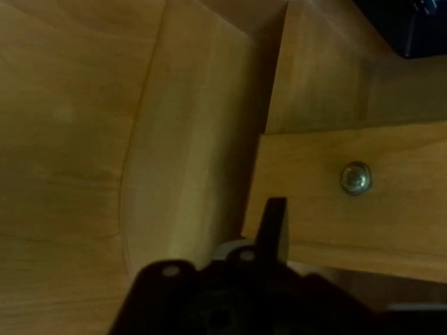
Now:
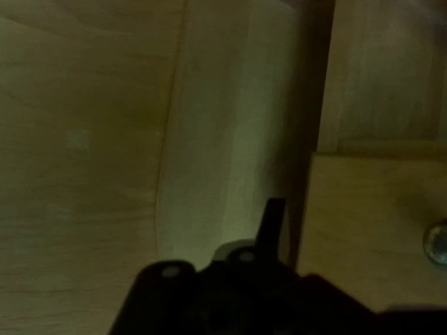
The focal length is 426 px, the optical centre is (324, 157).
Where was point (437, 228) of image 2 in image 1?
[349, 168]
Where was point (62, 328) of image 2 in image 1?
[31, 274]
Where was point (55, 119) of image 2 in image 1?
[47, 95]
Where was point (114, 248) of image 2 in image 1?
[83, 210]
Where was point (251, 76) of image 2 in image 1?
[211, 84]
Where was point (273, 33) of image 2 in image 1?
[231, 53]
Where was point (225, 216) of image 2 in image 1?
[181, 198]
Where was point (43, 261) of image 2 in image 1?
[22, 211]
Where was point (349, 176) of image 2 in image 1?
[288, 146]
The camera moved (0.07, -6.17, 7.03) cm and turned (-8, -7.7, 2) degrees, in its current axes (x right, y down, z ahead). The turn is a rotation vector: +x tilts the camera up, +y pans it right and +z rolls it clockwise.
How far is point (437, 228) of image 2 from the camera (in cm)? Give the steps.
Match in image 1: (349, 168)
Lens distortion: small
Without the rotation = (349, 168) rotated by (8, 7.7, -2) degrees = (407, 106)
Disparity in y = 106 - 228 = -122 px
Pixels from centre = 106 - 157 = -51 px
Depth = (focal length × move down - pixels from centre × move ahead) / disparity = (426 × (-6.17) - (-51) × 7.03) / (-122) = (-2628.42 - (-358.53)) / (-122) = -2269.89 / (-122) = 18.6 cm
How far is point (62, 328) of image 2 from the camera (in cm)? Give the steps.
Match in image 1: (31, 274)
Lens distortion: small
Without the rotation = (31, 274) rotated by (8, 7.7, -2) degrees = (118, 214)
Disparity in y = 214 - 328 = -114 px
Pixels from centre = 214 - 157 = 57 px
Depth = (focal length × move down - pixels from centre × move ahead) / disparity = (426 × (-6.17) - 57 × 7.03) / (-114) = (-2628.42 - 400.71) / (-114) = -3029.13 / (-114) = 26.6 cm
